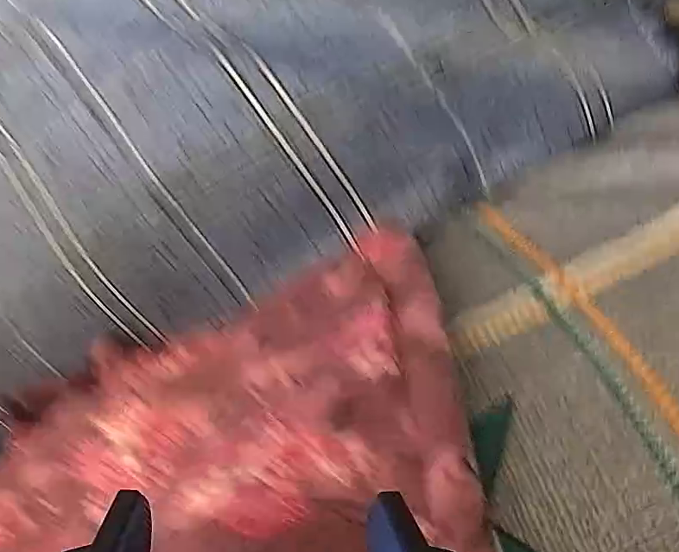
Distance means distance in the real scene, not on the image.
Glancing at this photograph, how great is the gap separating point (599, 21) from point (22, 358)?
449mm

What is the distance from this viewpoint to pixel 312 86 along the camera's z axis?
271mm

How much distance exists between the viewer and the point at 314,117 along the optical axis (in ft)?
0.909

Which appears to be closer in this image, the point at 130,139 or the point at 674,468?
the point at 674,468

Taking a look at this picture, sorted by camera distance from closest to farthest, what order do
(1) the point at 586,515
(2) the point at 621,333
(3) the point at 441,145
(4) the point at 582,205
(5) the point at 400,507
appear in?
(5) the point at 400,507 → (1) the point at 586,515 → (2) the point at 621,333 → (4) the point at 582,205 → (3) the point at 441,145

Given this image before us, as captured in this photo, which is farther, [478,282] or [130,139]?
[130,139]

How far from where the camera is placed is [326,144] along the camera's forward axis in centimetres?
28.3

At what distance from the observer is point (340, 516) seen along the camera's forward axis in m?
0.140

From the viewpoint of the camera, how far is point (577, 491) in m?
0.136

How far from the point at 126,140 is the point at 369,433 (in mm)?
223

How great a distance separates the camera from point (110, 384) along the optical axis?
1.040ft

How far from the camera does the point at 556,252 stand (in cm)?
21.7

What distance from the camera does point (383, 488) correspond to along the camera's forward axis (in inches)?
5.56

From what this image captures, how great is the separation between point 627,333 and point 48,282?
33.3cm

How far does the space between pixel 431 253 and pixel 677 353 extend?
14.5 centimetres

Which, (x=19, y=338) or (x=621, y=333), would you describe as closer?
(x=621, y=333)

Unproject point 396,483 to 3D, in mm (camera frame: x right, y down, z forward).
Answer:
(17, 58, 141)

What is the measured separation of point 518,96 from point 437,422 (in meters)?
0.200

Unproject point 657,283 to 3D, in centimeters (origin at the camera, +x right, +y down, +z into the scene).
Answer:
(11.9, -0.2, 17.2)

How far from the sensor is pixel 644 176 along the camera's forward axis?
0.221 metres

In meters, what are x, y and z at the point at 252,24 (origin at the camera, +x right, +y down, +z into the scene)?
(-0.041, -0.136, 0.260)

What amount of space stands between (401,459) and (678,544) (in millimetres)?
87

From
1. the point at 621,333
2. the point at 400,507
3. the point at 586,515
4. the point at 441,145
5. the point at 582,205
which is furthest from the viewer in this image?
the point at 441,145
